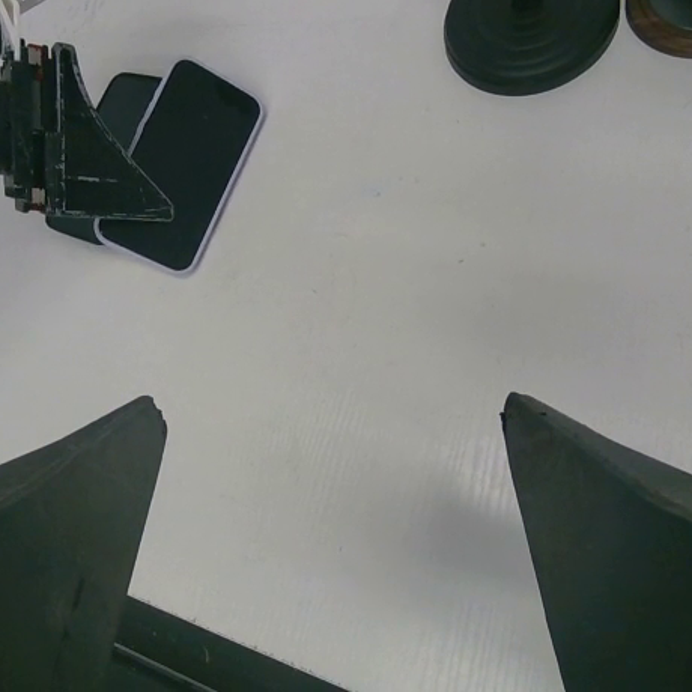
Suppose the robot picks up the brown disc at (670, 38), then the phone at (197, 128). Which way does its hand move between the picks, right or left?
Left
If a crop box centered on the phone at (197, 128) were slid until it was centered on the brown disc at (670, 38), would it slide left or right?
Right
